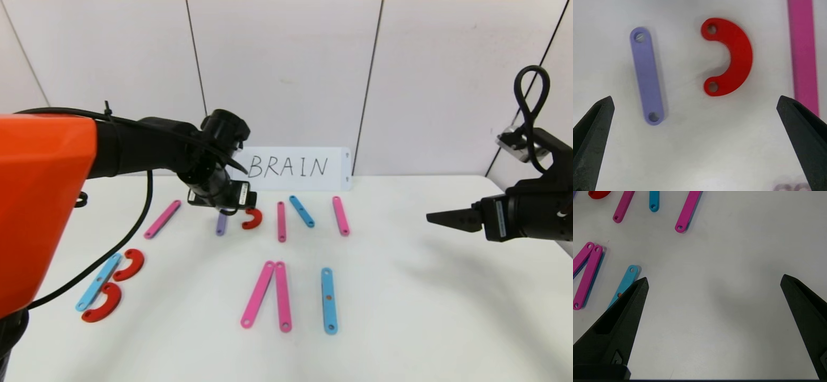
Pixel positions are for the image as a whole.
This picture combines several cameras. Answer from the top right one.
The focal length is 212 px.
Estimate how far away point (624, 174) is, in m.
0.207
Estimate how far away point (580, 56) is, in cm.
19.7
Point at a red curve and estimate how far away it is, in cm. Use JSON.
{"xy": [732, 58], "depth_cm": 18.8}
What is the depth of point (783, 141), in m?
0.200
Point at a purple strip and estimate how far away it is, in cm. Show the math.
Location: (646, 75)
Opposite edges: (638, 27), (655, 125)
Span in pixels = sqrt((655 - 638)^2 + (125 - 27)^2) = 99 px
True span ≈ 8.9 cm
Distance from the camera = focal length * true span / span in pixels = 212 * 8.9 / 99 = 19.1 cm
